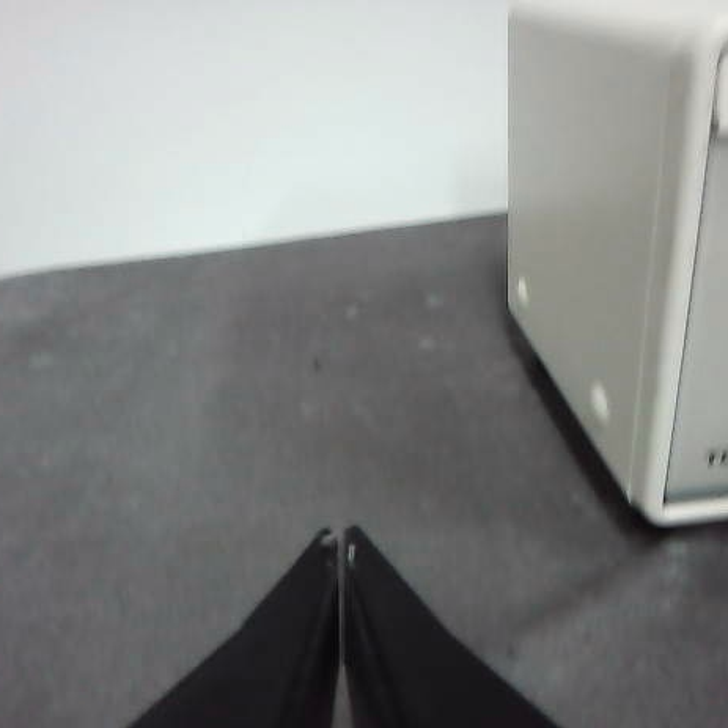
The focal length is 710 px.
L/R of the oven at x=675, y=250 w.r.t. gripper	Right.
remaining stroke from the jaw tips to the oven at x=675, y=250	11 cm.
